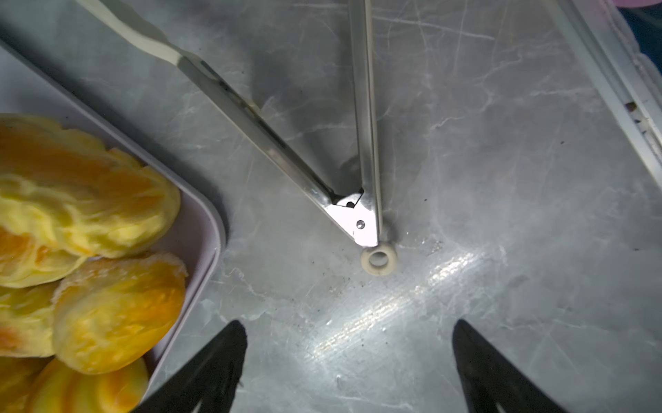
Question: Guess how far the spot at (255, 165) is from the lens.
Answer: 16.4 cm

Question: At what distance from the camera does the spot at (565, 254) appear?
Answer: 14.4 cm

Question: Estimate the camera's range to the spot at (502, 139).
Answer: 13.8 cm

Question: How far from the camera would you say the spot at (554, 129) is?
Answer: 13.3 cm

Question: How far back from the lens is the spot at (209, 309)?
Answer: 19.2 cm

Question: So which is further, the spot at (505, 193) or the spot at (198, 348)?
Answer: the spot at (198, 348)

